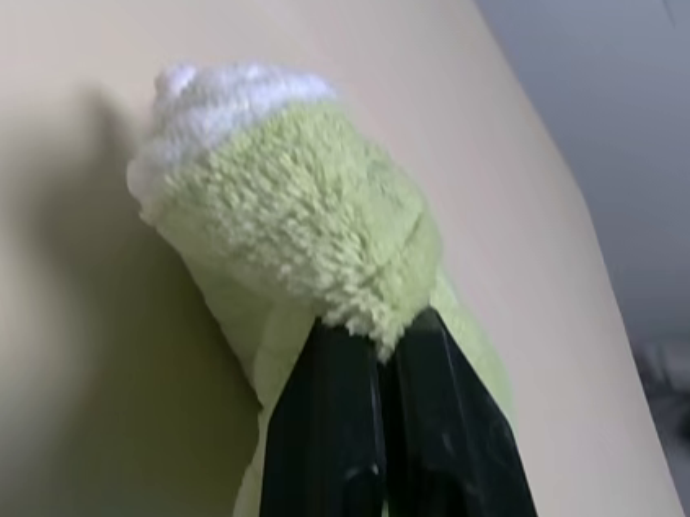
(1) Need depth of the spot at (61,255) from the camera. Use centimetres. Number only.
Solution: 15.9
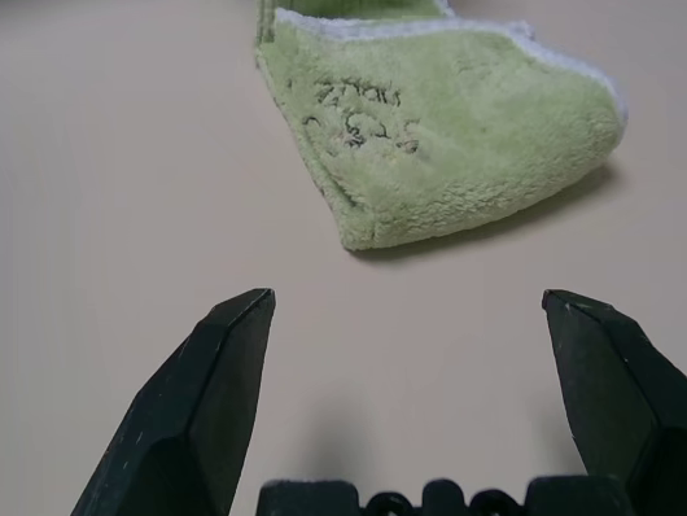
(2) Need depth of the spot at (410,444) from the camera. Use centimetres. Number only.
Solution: 16.2
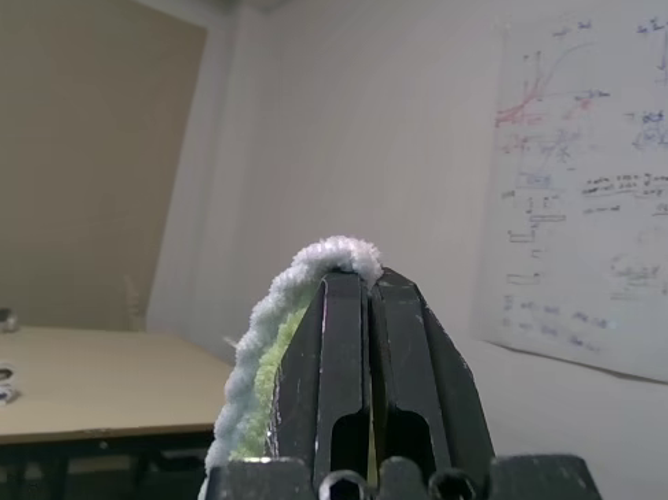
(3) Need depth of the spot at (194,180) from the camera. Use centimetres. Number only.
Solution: 220.6
